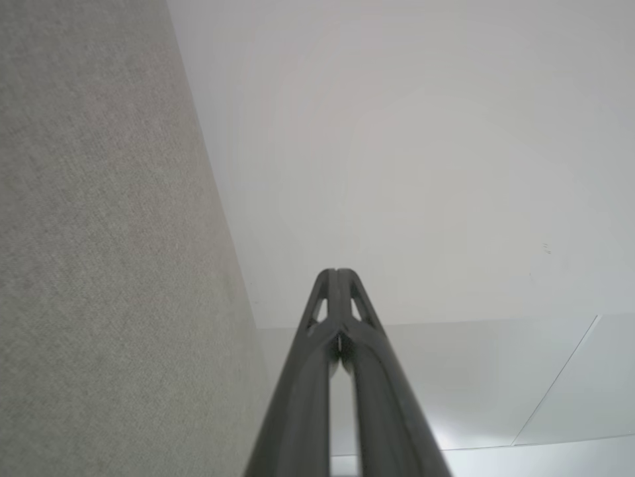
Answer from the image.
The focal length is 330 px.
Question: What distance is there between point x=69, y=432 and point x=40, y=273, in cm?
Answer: 8 centimeters

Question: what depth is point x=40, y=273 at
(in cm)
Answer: 15 centimeters

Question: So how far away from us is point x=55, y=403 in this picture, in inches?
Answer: 6 inches

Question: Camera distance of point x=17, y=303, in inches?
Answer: 6 inches

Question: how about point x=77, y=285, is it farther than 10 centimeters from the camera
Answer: Yes

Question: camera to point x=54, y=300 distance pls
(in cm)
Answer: 16 centimeters

